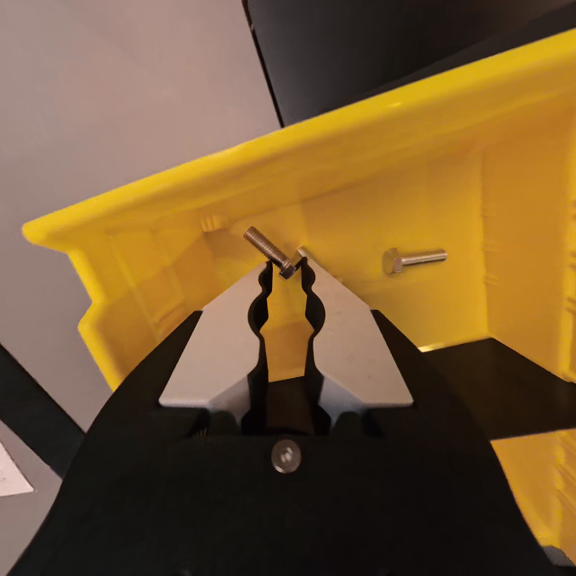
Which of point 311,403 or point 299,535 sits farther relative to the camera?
point 311,403

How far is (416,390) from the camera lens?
6.6 cm

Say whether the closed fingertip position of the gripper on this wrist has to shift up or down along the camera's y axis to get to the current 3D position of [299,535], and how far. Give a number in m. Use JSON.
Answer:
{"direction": "down", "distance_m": 0.056}

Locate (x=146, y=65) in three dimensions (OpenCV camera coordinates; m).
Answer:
(-0.086, -0.136, 0.148)

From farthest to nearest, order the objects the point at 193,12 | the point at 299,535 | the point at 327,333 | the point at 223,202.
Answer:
1. the point at 193,12
2. the point at 223,202
3. the point at 327,333
4. the point at 299,535

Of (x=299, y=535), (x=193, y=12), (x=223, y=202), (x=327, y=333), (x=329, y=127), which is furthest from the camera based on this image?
(x=193, y=12)

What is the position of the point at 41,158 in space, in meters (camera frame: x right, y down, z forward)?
(-0.172, -0.090, 0.168)

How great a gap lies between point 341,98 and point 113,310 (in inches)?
6.62

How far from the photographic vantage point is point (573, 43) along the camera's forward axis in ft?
0.176

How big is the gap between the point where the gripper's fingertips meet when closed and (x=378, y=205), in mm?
72

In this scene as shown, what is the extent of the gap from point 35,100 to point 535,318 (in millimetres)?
338

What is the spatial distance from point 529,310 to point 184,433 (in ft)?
0.617

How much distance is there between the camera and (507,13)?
13.0cm

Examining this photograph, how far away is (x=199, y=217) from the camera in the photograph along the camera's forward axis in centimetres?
12.8

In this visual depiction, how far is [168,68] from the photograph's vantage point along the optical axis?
0.484 ft

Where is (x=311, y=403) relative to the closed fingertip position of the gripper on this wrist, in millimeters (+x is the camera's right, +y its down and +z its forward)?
(16, 93, 10)

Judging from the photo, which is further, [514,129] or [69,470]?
[514,129]

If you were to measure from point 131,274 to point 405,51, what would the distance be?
0.623 ft

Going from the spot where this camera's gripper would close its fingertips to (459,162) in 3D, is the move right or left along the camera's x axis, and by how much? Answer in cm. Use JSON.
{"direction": "right", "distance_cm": 10.6}

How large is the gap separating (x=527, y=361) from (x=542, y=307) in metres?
0.039

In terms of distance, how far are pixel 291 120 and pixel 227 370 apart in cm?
15.4

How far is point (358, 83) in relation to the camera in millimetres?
144

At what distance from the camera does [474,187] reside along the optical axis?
0.504 feet

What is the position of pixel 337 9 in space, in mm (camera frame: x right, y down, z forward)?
(28, -155, 134)

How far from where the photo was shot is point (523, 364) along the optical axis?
0.149m

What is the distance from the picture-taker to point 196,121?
0.509 ft

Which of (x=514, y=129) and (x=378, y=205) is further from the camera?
(x=378, y=205)
